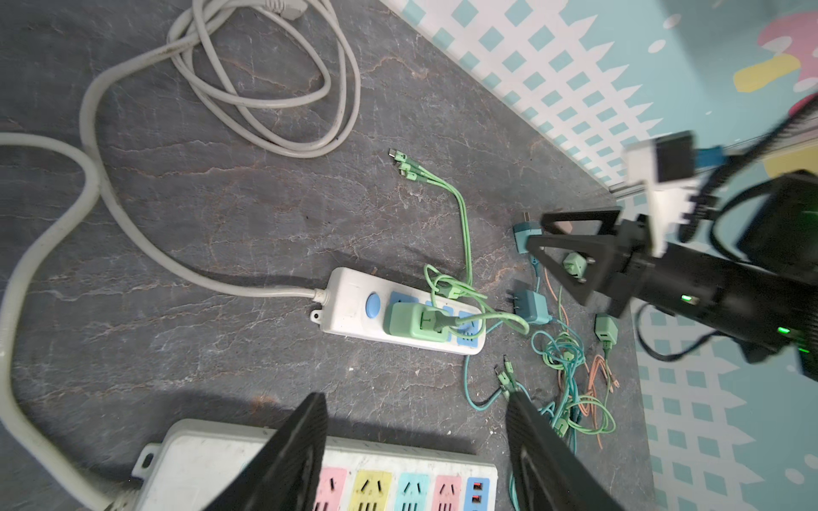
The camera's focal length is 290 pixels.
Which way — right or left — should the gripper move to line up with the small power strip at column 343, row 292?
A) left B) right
A
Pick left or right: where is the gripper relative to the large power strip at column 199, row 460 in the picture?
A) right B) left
A
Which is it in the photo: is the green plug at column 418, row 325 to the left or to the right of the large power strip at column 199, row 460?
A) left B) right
B
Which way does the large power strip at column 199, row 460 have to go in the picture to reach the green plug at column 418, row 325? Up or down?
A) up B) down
A
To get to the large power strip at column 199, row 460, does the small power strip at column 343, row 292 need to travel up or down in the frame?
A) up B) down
B
